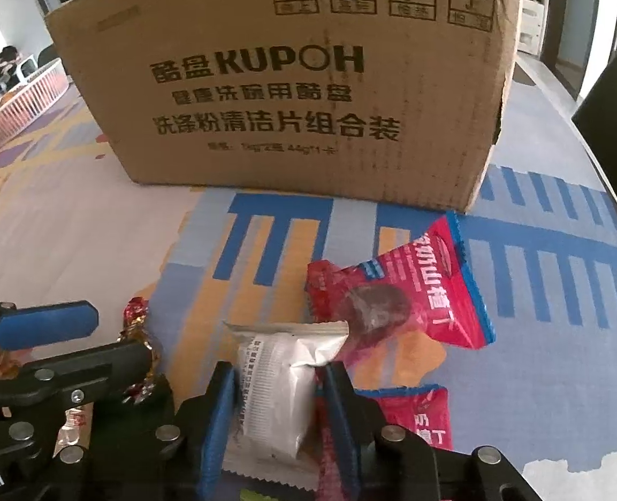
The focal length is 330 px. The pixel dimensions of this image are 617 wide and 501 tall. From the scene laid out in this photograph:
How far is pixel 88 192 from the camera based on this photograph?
9.19 inches

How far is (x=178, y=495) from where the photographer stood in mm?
54

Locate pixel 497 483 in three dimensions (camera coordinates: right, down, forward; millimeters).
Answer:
(45, 51, 52)

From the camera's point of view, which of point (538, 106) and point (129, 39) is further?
point (538, 106)

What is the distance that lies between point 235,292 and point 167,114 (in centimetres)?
10.5

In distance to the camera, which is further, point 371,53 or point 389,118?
point 389,118

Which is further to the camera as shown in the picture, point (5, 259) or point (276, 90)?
point (5, 259)

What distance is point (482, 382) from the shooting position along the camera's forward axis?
120 mm

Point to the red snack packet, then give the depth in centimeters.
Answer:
[403,293], 11.9 centimeters

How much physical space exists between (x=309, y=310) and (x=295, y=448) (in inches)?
2.65

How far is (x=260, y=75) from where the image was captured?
13.0 centimetres

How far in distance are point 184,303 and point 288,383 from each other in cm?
8.3

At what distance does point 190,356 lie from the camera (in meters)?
0.141

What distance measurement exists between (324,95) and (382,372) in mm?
121

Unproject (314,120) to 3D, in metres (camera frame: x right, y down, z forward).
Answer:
(0.004, -0.061, 0.146)

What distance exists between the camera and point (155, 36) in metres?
0.117

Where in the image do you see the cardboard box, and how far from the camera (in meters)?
[290,69], 0.125 meters

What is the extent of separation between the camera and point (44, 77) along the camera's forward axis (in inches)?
16.06

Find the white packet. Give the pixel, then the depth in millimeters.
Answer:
(280, 389), 100 millimeters

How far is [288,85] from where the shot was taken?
132 mm
